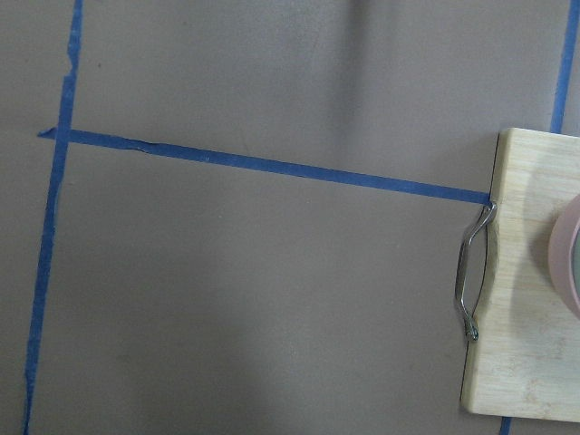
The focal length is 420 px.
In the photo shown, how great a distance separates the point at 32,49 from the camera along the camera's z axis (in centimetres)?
32.3

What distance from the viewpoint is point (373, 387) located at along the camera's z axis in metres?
0.355

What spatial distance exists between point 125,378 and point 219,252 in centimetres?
12.7

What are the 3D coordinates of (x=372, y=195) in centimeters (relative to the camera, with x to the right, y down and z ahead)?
(6.8, -1.7, 34.8)

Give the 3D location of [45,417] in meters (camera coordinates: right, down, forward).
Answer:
(-0.198, 0.162, 0.336)

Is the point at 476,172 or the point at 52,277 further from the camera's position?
the point at 476,172

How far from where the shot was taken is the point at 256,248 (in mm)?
343

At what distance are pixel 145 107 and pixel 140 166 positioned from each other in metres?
0.047

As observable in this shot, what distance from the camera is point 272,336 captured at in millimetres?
347

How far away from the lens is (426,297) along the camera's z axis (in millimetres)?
355

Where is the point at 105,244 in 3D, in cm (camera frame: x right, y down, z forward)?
(-14.8, 2.2, 33.4)

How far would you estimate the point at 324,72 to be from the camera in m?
0.341

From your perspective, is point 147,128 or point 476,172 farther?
point 476,172

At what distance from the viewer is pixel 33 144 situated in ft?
1.071

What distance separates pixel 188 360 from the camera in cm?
34.3

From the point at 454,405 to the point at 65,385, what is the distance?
32.4 centimetres

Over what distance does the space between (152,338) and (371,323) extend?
18.0 centimetres

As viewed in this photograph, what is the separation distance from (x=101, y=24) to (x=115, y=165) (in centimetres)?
11.0

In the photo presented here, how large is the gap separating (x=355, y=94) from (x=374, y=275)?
5.92 inches

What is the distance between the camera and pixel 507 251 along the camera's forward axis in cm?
34.4
